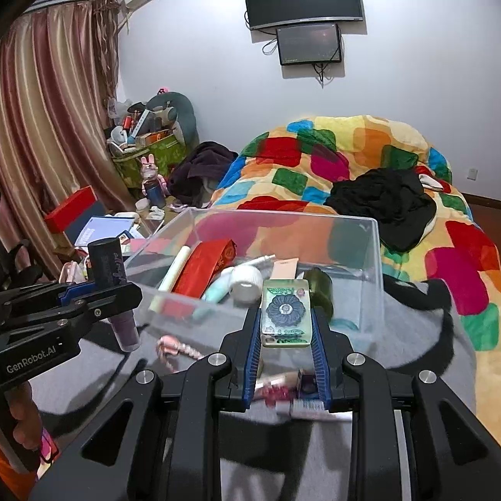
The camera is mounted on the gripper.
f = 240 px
**What distance is the dark flower design @ column 284, row 310 from the camera at? I need it in cm.**
12.0 cm

**I'm wondering whether the dark flower design @ column 284, row 310 is less wide than 3 cm.**
Yep

**Depth estimate for the white lid @ column 245, row 282, please. I need it in cm.**
24.6 cm

